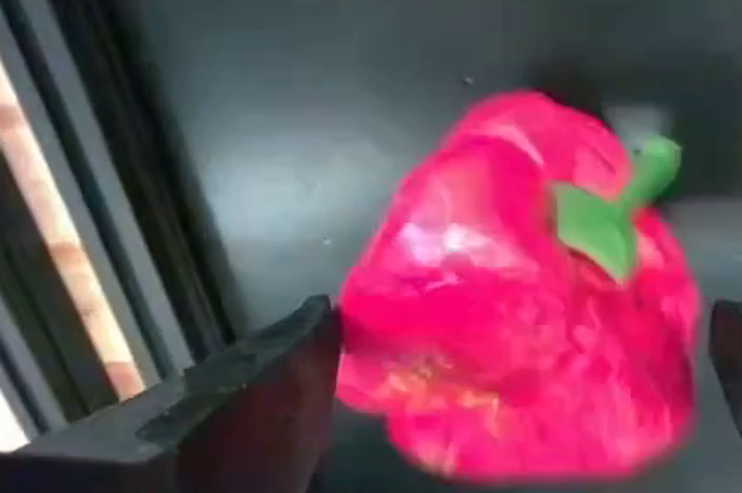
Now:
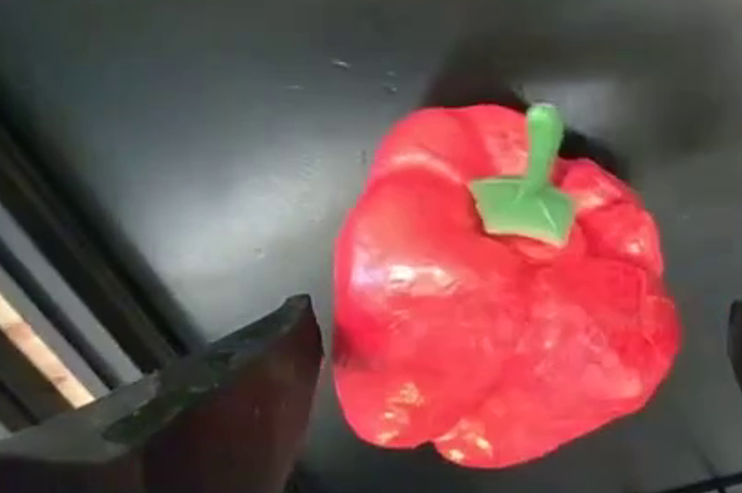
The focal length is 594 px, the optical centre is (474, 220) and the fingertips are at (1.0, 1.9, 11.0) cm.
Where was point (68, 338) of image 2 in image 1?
[117, 276]
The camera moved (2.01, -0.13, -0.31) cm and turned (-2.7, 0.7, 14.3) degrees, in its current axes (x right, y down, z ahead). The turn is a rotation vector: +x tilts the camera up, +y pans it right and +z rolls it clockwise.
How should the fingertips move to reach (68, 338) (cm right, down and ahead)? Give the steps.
Same point in image 1: (117, 276)
Lens distortion: small
Corrected for the turn = (117, 276) rotated by (2.7, -0.7, -14.3) degrees = (131, 336)
Shift in x = 131 − 68 = 63 px
Pixels from centre = 131 − 474 = -343 px
Depth = (focal length × move right − pixels from centre × move ahead) / shift = (594 × 2.01 − (-343) × (-0.31)) / 63 = (1193.94 − 106.33) / 63 = 1087.61 / 63 = 17.3 cm
Right of the camera ≈ -11.9 cm
Down from the camera ≈ 3.5 cm
From the fingertips = (right, down, depth) − fingertips = (-11.9, 3.5, 17.3) − (1.0, 1.9, 11.0) = (-12.9, 1.6, 6.3) cm
Would the fingertips close on that exact spot? no
